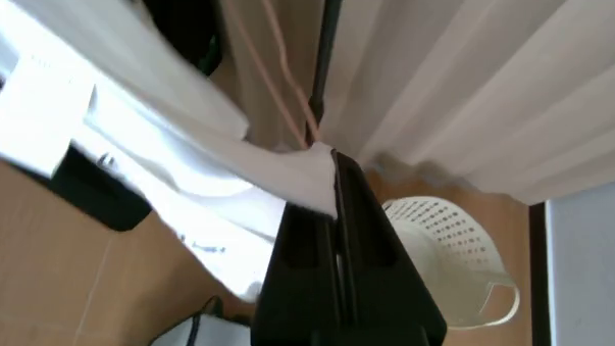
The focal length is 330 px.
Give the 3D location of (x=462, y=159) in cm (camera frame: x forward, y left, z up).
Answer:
(116.5, -54.7, 4.5)

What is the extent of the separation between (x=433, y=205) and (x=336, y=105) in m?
0.462

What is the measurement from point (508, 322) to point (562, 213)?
461 mm

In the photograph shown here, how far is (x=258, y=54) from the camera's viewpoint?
0.800 meters

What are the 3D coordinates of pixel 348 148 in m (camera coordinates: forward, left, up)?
(1.241, -0.154, 0.089)

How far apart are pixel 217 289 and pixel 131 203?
633 mm

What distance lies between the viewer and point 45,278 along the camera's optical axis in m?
1.158

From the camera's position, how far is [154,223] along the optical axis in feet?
4.113

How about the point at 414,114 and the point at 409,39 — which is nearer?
the point at 409,39

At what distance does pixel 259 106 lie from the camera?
1.022 metres

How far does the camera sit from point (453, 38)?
642 mm

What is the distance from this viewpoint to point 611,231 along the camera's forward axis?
1.031m

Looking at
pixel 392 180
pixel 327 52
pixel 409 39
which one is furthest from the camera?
pixel 392 180

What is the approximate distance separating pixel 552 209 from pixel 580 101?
720 mm

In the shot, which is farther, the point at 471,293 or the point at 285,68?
the point at 471,293

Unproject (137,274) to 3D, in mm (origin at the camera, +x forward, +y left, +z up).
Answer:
(1189, 625, -372)

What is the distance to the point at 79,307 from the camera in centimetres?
113.1

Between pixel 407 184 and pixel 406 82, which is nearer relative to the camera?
pixel 406 82

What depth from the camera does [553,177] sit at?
3.755ft

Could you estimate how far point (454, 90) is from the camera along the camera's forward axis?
0.794 metres

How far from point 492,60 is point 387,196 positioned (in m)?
0.782

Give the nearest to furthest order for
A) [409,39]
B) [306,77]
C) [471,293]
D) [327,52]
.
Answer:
[327,52]
[409,39]
[306,77]
[471,293]

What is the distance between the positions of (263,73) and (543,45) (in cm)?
58.1
